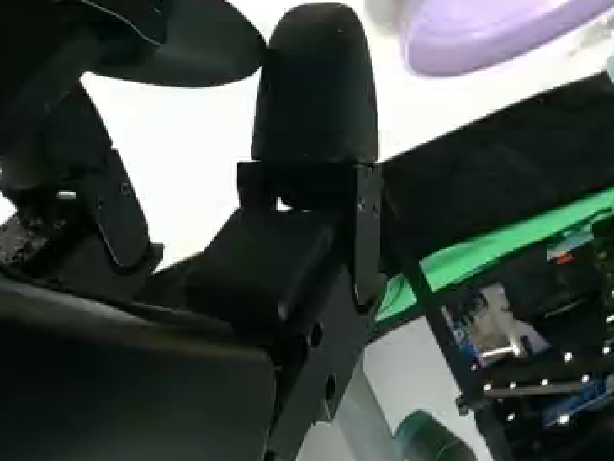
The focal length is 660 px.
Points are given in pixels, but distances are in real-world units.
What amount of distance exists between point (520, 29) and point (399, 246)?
499 mm

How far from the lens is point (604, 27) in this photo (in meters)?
0.507

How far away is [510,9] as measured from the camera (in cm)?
35.4

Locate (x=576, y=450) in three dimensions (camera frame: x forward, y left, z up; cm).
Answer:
(514.7, -203.5, -166.1)

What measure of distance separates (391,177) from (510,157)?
0.190 m

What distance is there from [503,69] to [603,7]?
0.399 ft

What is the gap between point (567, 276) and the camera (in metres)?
3.326

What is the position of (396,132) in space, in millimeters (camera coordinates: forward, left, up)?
(506, -68, 76)

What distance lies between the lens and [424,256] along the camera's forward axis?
2.882 ft

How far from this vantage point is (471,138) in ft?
3.111

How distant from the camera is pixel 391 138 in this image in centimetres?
51.3

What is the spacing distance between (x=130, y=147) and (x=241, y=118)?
62mm

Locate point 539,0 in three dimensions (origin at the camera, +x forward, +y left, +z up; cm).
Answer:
(35.8, -12.8, 12.7)

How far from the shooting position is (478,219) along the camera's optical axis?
0.914m

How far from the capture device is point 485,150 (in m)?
0.948

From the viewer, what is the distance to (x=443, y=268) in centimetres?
94.7
